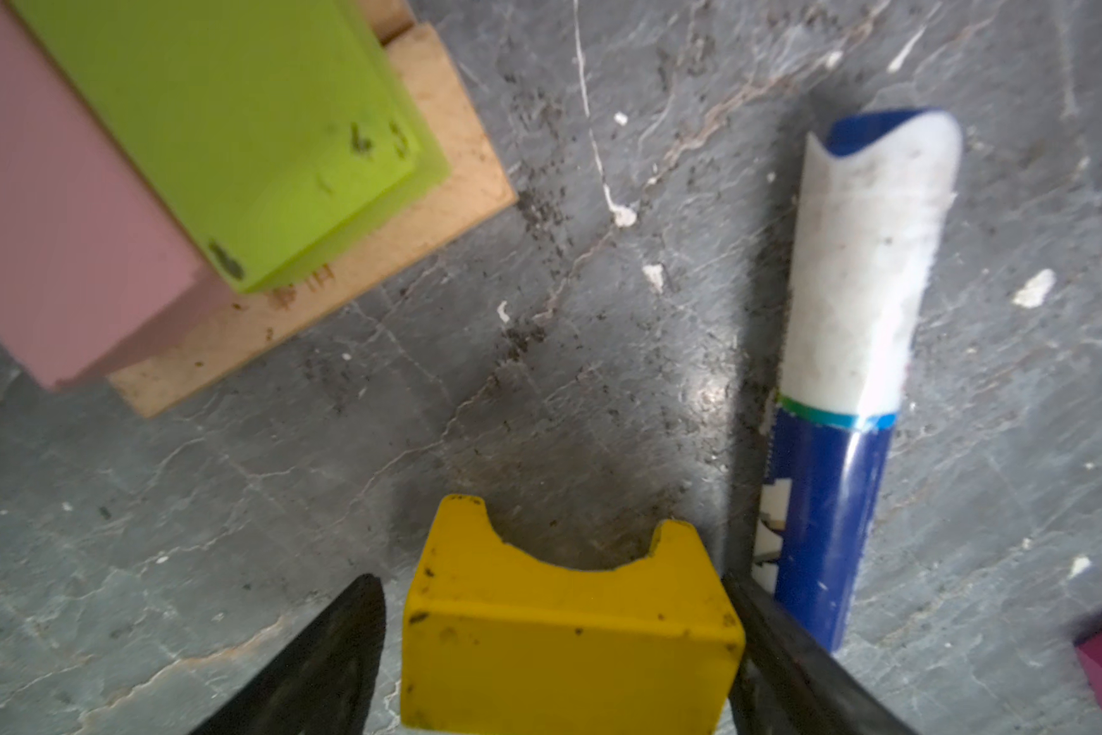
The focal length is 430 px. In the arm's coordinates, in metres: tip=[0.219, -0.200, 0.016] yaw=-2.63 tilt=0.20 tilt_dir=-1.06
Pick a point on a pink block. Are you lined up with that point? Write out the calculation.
Pink block: pixel (78, 273)
Going straight down, the gripper lands at: (548, 605)
Error right in the image ≈ -0.058 m
Error up in the image ≈ 0.070 m
Image right, in the arm's axes = (cos(yaw), sin(yaw)) = (cos(-2.63), sin(-2.63)) = (-0.872, -0.490)
Image up, in the arm's axes = (-sin(yaw), cos(yaw)) = (0.490, -0.872)
Move = error right * image right + error up * image up = -0.058 * (-0.872, -0.490) + 0.070 * (0.490, -0.872) = (0.085, -0.033) m
New position = tip + move = (0.219, -0.200) + (0.085, -0.033) = (0.304, -0.233) m
Length of the move = sqrt(0.085^2 + (-0.033)^2) = 0.091 m
Lined up (within 0.02 m)? 0.091 >= 0.02, so no
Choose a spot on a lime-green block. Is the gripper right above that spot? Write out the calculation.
Lime-green block: pixel (251, 101)
Going straight down, the gripper lands at: (548, 605)
Error right in the image ≈ -0.033 m
Error up in the image ≈ 0.087 m
Image right, in the arm's axes = (cos(yaw), sin(yaw)) = (cos(-2.63), sin(-2.63)) = (-0.872, -0.490)
Image up, in the arm's axes = (-sin(yaw), cos(yaw)) = (0.490, -0.872)
Move = error right * image right + error up * image up = -0.033 * (-0.872, -0.490) + 0.087 * (0.490, -0.872) = (0.071, -0.060) m
New position = tip + move = (0.219, -0.200) + (0.071, -0.060) = (0.290, -0.260) m
Length of the move = sqrt(0.071^2 + (-0.060)^2) = 0.093 m
Lined up (within 0.02 m)? 0.093 >= 0.02, so no
